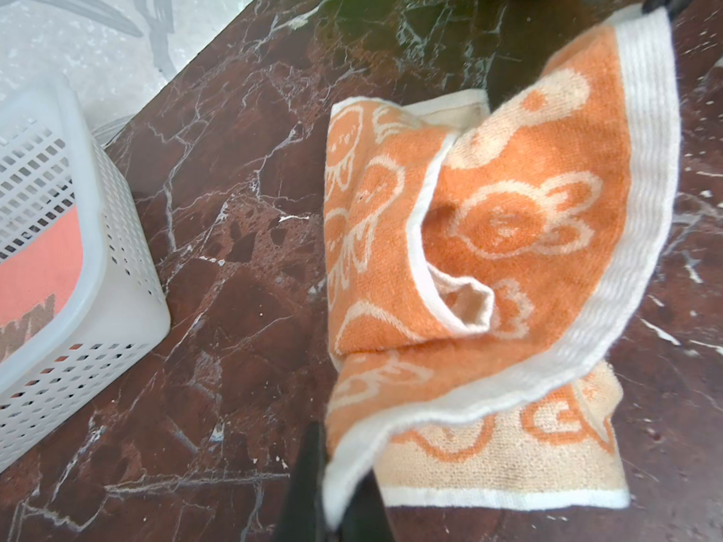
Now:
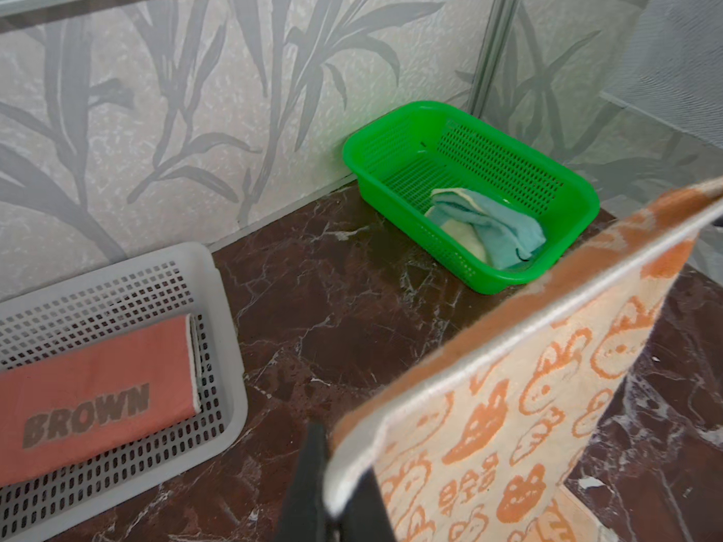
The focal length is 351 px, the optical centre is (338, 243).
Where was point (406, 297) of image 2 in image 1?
[412, 53]
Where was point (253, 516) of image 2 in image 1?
[217, 435]
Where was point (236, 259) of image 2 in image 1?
[161, 112]
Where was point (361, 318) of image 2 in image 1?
hidden
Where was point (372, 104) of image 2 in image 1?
out of view
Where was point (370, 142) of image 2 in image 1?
out of view
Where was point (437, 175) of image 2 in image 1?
out of view
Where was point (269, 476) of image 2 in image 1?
[234, 372]
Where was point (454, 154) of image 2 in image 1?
out of view
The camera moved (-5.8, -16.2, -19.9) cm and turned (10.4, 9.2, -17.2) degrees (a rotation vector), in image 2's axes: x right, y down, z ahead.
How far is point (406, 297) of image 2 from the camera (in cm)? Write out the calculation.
Same point in image 1: (412, 53)
Lens distortion: small, but non-square pixels can throw off triangulation
Depth by eye ~ 55.4 cm
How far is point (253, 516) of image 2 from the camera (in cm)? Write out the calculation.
Same point in image 1: (217, 435)
Lens distortion: small, but non-square pixels can throw off triangulation
Depth by eye ~ 39.1 cm
